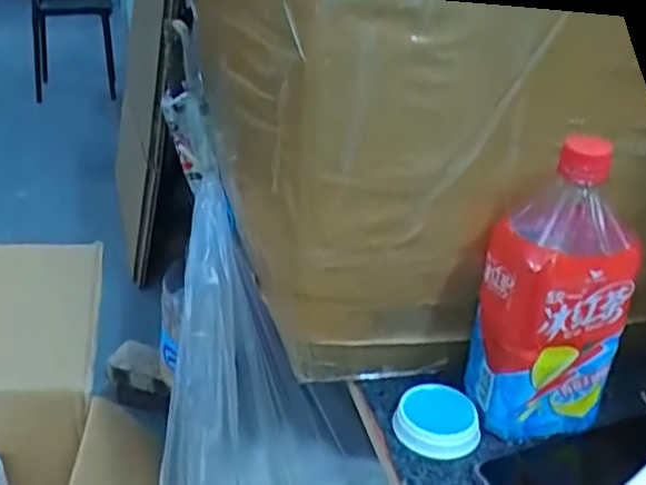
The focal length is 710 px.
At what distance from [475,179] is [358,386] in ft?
0.63

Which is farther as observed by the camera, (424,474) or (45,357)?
(45,357)

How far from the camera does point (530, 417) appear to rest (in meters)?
0.51

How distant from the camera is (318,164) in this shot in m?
0.50

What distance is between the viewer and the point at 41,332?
1.09 meters

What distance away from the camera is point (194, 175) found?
27.39 inches

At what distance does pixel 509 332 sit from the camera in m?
0.48

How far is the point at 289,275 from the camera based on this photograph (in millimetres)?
565

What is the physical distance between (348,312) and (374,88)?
178 millimetres

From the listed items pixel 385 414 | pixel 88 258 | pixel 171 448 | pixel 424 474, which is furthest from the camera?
pixel 88 258

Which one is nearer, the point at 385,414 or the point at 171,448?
the point at 385,414

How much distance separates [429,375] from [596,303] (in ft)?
0.55

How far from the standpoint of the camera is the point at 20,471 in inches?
39.08

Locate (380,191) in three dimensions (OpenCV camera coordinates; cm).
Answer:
(4.1, -3.6, 51.2)

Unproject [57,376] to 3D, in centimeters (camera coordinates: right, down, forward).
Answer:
(-44.8, 22.6, 118.0)

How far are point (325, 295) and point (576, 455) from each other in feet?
0.73

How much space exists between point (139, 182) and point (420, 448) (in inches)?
43.64

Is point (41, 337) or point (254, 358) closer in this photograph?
point (254, 358)

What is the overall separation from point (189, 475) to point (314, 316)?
0.22 meters

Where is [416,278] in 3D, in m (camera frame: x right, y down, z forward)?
(0.069, 0.027, 0.536)

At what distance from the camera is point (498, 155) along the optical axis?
19.56 inches

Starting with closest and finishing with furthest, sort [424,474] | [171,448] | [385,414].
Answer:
[424,474] → [385,414] → [171,448]

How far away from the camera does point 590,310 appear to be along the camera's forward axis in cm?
47.1
